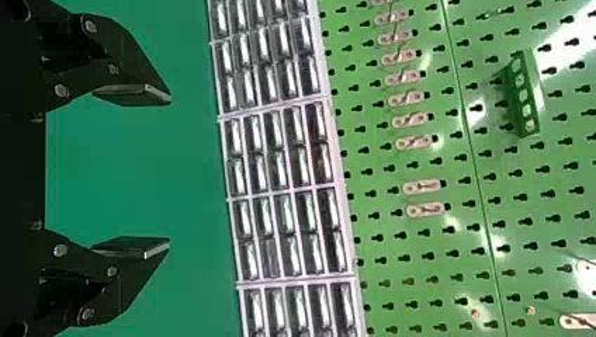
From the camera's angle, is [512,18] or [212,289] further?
[512,18]

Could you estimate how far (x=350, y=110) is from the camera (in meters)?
0.71

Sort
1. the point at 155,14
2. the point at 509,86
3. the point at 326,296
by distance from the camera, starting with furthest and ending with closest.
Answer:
the point at 509,86, the point at 326,296, the point at 155,14

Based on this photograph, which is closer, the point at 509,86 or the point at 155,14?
the point at 155,14

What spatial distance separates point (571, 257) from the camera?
0.59 m

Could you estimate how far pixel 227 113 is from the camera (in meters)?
0.61

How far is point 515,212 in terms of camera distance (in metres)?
0.62

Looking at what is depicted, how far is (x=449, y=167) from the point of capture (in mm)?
651

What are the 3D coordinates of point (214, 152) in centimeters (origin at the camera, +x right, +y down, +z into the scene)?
(-16.4, -3.6, 58.5)

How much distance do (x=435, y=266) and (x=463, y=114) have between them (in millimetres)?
333

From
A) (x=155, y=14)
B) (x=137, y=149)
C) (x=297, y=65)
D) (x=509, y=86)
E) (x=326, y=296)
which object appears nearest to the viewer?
(x=137, y=149)

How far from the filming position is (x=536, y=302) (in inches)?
23.65

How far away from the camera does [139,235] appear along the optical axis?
1.304 feet

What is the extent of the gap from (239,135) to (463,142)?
0.47 meters

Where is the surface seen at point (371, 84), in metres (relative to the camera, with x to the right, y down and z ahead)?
(0.168, -0.200, 0.703)

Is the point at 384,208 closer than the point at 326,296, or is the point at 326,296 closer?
the point at 326,296

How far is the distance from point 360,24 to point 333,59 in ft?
0.34

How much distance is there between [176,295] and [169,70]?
34.9 cm

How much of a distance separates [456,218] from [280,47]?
50.4 centimetres

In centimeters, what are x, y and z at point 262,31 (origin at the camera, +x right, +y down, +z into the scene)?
(-7.3, -27.4, 59.2)

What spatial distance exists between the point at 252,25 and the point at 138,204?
0.41m

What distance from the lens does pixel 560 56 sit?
619mm

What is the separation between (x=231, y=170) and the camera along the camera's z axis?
0.59 meters
